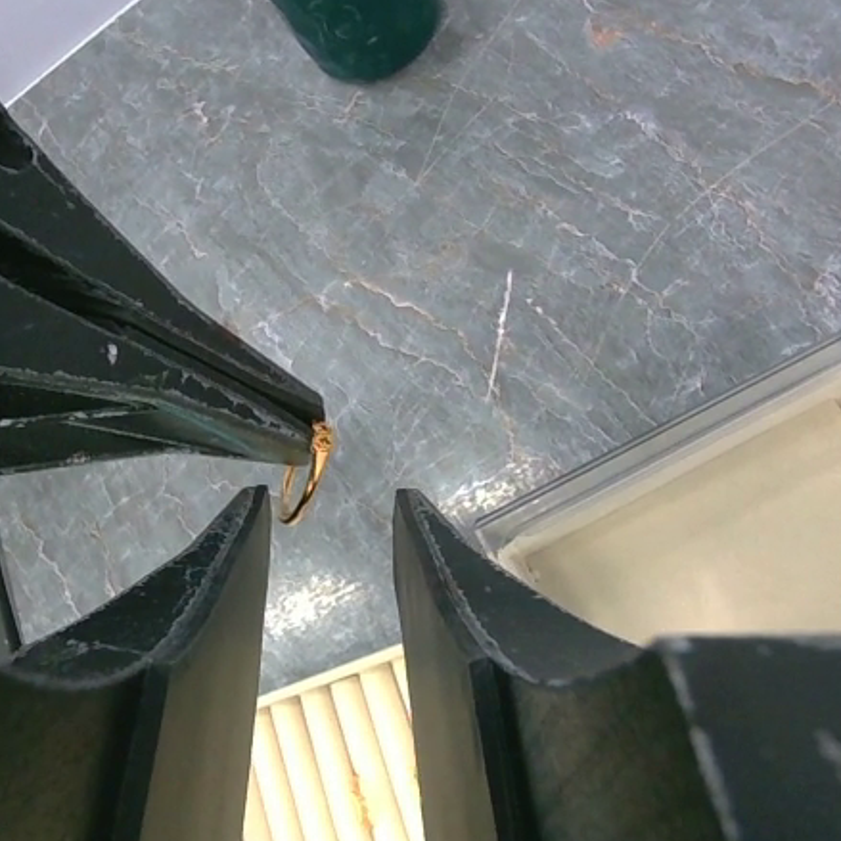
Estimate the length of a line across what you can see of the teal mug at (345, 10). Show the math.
Physical size ≈ 9.0 cm
Opposite edges: (280, 10), (439, 10)
Size in pixels = 439 − 280 = 159 px
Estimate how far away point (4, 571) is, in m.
0.45
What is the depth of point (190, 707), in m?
0.07
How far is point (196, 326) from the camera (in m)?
0.13
